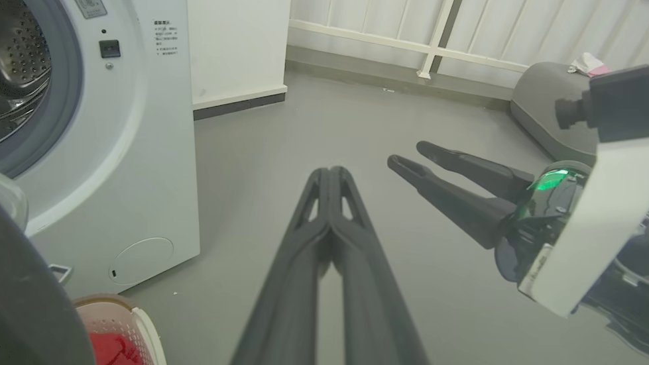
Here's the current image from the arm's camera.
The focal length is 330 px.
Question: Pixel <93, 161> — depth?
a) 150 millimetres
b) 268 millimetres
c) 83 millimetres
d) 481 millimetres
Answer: d

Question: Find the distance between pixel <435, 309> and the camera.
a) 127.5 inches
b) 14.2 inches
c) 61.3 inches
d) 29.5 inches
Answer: d

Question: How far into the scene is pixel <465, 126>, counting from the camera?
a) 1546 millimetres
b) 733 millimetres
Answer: a

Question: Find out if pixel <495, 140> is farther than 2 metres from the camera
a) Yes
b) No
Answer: b

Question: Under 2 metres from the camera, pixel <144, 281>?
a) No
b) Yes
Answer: b

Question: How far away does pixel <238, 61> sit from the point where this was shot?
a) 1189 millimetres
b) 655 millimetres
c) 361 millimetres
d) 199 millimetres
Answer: a

